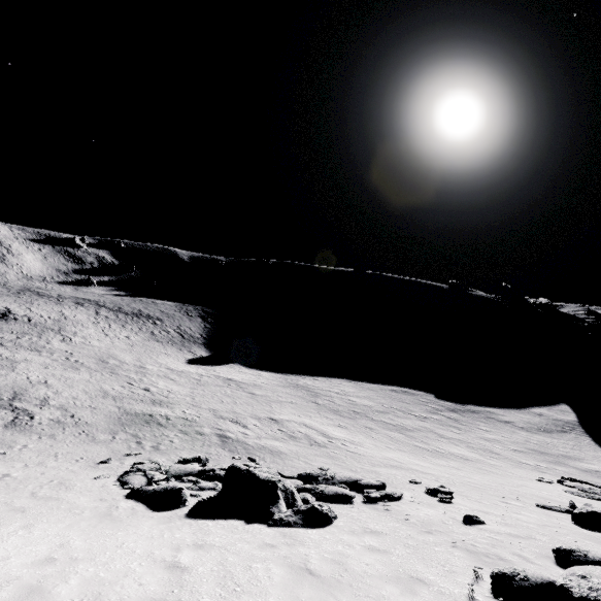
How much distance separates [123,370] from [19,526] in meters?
28.5

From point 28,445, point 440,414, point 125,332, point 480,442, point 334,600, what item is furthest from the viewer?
point 125,332

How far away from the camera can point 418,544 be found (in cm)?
751

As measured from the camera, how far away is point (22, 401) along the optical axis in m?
21.1

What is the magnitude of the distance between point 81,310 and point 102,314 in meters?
3.22

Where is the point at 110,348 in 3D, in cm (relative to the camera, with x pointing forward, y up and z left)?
(4239, -648, 2487)

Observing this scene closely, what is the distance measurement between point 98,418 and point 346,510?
57.7 ft

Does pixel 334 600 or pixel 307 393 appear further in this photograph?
pixel 307 393

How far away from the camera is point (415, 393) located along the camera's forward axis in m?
46.2

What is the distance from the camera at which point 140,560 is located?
607 cm

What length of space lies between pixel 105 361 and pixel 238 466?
31985 mm

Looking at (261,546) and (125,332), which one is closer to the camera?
(261,546)

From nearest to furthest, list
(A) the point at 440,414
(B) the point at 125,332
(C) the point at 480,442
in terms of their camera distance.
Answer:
1. (C) the point at 480,442
2. (A) the point at 440,414
3. (B) the point at 125,332

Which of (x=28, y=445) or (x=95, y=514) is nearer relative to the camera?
(x=95, y=514)

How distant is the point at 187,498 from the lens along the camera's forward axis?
9910mm

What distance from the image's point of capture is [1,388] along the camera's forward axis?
22.7 meters

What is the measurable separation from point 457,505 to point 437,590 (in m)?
6.55

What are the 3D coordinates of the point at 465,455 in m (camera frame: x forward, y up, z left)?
(25.71, -11.96, -12.62)

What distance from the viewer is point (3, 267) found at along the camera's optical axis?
235 ft

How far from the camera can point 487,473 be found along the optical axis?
21.6 m

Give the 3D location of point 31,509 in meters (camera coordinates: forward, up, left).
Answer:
(8.67, -5.68, 7.27)

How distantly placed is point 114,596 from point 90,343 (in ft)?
146

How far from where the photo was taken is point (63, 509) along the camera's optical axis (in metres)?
8.86
